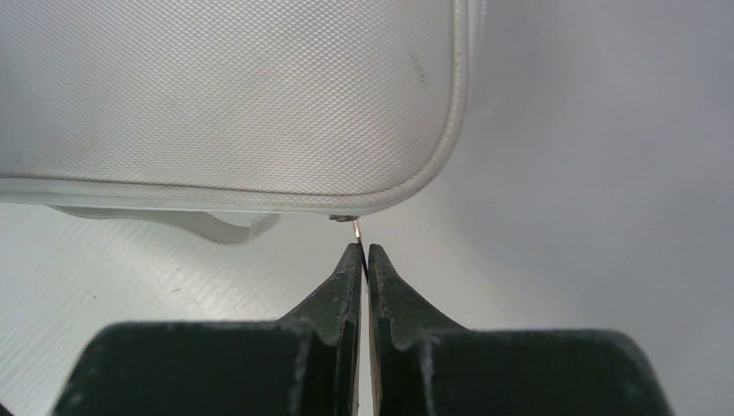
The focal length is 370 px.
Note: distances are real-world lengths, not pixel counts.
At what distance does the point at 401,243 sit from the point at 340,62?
121 mm

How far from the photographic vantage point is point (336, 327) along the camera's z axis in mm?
71

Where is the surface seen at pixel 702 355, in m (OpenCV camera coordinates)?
(0.209, 0.093, 0.232)

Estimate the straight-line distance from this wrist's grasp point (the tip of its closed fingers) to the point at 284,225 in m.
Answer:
0.092

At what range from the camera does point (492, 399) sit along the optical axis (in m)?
0.030

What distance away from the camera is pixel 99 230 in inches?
8.90

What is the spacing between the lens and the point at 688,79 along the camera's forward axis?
0.221m

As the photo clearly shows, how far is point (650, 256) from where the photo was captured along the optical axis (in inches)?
8.99

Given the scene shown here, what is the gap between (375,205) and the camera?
14.4cm

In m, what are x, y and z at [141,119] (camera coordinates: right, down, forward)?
(-0.091, -0.035, 0.146)

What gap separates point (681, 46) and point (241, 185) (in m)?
0.263

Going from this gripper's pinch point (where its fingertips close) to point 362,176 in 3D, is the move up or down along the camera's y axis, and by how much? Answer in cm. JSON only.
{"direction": "up", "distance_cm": 2.9}

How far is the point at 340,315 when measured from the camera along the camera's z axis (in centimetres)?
8.0

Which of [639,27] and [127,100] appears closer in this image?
[127,100]

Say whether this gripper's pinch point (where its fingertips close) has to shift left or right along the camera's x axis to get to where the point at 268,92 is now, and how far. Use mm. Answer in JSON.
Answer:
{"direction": "left", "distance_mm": 37}

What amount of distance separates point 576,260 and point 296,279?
17.3 cm

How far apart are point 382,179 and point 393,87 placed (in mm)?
34

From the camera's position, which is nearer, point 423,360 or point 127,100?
point 423,360

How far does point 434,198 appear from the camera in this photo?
0.225 meters

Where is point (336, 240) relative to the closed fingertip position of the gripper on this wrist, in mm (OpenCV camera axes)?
(-19, 2, 78)

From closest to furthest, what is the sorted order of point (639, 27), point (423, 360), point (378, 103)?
point (423, 360) → point (378, 103) → point (639, 27)

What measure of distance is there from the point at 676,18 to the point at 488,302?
0.203m

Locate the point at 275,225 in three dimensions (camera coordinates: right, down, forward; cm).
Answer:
(-5.8, 1.1, 22.6)

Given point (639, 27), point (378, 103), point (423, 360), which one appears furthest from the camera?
point (639, 27)

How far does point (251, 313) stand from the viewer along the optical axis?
0.230 meters

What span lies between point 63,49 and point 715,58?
337mm

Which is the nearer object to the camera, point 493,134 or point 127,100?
point 127,100
